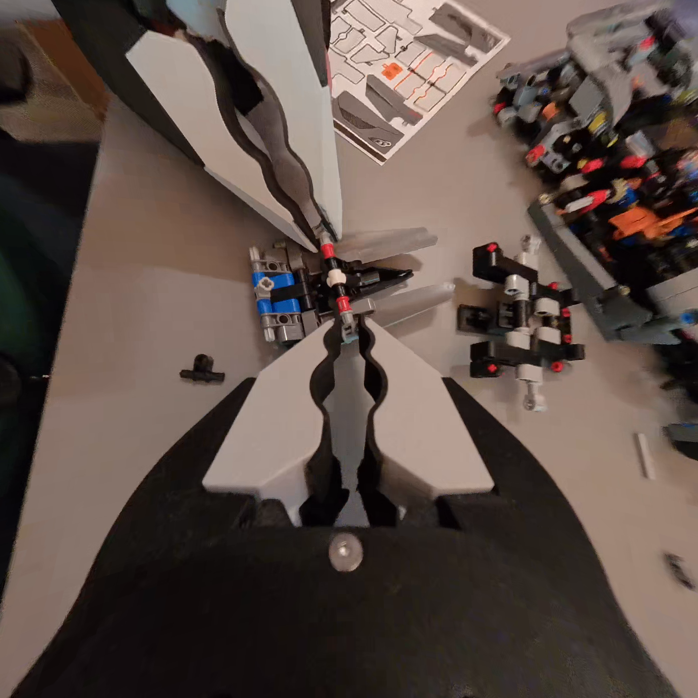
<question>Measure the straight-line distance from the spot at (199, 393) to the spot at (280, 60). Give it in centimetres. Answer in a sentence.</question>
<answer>From the spot at (199, 393) to the spot at (280, 60) it is 15.7 centimetres.</answer>
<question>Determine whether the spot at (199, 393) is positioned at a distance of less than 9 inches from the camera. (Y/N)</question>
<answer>Y</answer>
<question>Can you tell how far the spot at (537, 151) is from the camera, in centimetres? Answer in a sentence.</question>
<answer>The z-distance from the camera to the spot at (537, 151) is 18.7 centimetres.</answer>
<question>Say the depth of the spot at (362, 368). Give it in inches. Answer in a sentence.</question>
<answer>The depth of the spot at (362, 368) is 6.8 inches.</answer>
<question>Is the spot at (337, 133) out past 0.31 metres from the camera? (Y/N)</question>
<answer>N</answer>
